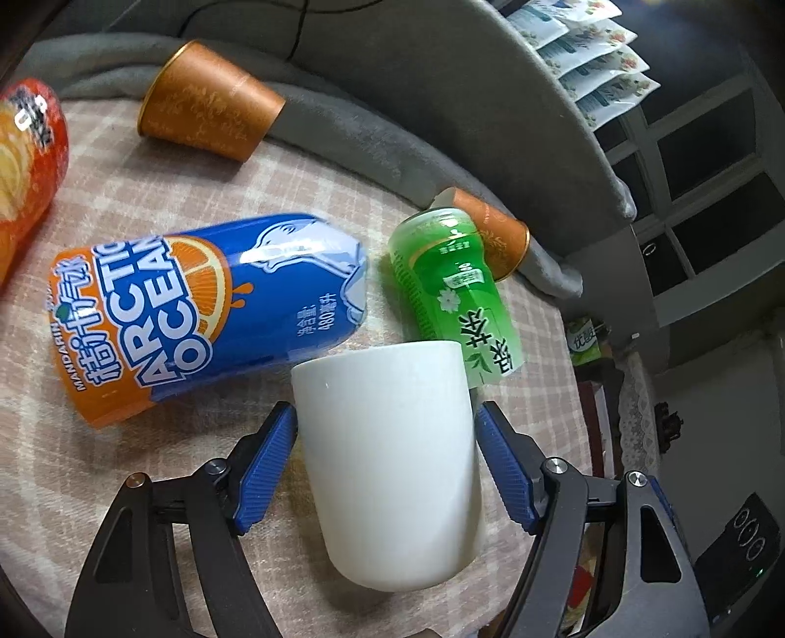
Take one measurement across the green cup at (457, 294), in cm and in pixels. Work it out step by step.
True size ≈ 5.7 cm
Endpoints: (414, 311), (495, 280)
Size in the image = √((495 - 414)² + (311 - 280)²) = 87 px
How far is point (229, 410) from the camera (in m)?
0.120
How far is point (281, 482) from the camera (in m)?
0.121
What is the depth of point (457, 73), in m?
0.182
